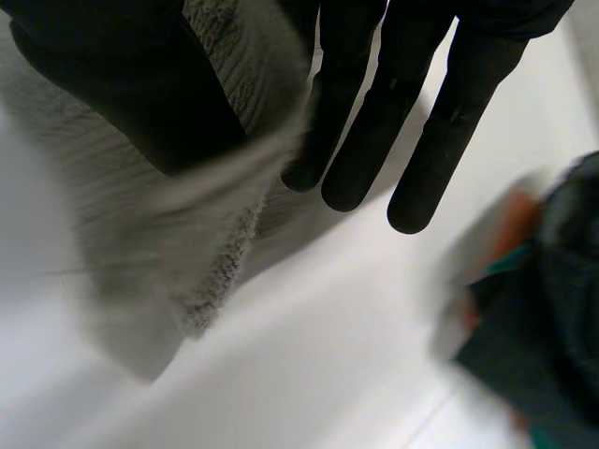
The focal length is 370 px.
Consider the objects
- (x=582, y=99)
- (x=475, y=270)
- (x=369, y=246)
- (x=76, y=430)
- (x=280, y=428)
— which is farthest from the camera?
(x=582, y=99)

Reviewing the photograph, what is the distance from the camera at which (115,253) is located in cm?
16.0

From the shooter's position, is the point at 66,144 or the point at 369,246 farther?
the point at 369,246

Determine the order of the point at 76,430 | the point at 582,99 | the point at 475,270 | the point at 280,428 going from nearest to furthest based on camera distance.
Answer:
the point at 76,430, the point at 280,428, the point at 475,270, the point at 582,99

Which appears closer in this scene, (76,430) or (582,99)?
(76,430)

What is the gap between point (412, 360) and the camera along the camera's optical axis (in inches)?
10.20

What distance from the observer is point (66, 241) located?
16.0 centimetres

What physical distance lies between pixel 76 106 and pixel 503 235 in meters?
0.340

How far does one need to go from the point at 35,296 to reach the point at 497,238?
1.144 ft

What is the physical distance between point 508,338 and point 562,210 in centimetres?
10.5

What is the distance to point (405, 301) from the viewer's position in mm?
264

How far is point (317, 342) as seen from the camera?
219 millimetres

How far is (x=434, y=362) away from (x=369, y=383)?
66 millimetres

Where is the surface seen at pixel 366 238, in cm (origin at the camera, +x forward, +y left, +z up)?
(25.2, -4.8, -1.2)

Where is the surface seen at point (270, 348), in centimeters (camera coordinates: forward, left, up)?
(20.2, 1.4, -7.0)

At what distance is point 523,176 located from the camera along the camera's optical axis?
0.393 metres

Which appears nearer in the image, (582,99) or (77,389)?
(77,389)

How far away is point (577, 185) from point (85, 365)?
33.9 centimetres

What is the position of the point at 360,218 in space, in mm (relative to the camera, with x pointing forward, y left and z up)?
(251, -44, 2)

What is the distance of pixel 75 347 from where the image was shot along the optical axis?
156 millimetres

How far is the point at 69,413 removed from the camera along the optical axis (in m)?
0.152

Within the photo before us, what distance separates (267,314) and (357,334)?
67 millimetres

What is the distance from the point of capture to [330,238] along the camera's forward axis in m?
0.235
